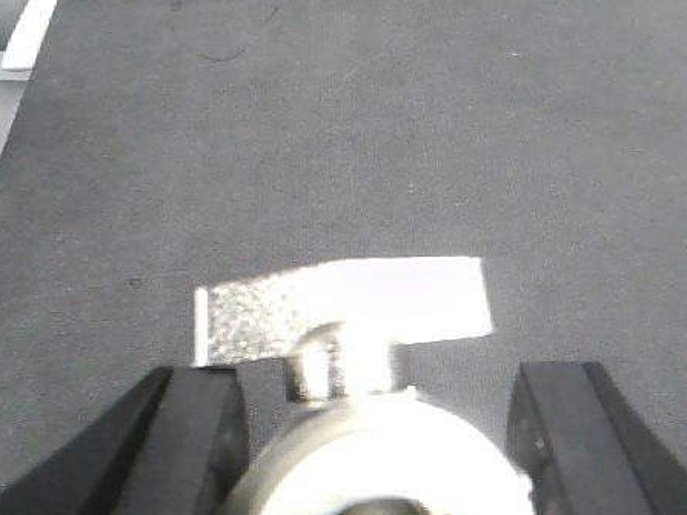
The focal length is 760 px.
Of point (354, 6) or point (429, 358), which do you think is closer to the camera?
point (429, 358)

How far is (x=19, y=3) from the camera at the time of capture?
94.5cm

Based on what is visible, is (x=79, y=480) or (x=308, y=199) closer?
(x=79, y=480)

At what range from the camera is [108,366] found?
499mm

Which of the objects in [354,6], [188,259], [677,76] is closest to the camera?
[188,259]

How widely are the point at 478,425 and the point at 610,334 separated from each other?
11.1cm

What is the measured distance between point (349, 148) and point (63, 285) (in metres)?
0.237

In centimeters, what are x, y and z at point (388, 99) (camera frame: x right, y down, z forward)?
(3.8, -13.6, 64.1)

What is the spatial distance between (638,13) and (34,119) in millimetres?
553

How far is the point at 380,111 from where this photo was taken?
0.632 m

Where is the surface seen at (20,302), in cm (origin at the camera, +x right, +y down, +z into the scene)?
(-22.0, 3.0, 53.2)

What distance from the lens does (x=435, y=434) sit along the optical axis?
103 mm

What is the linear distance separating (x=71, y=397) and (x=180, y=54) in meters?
0.340

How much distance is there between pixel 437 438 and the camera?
0.103 m

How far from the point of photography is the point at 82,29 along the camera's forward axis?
2.378ft

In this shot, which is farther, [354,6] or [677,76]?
[354,6]

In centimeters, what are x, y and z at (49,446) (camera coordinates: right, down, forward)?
(-17.2, 11.0, 46.5)

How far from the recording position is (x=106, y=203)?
584 mm

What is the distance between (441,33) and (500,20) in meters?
0.058

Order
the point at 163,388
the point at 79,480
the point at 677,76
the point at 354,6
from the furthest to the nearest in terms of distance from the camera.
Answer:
the point at 354,6 → the point at 677,76 → the point at 163,388 → the point at 79,480

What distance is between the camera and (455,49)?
67.5cm

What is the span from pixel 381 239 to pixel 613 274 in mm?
163

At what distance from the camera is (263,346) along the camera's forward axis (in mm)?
129
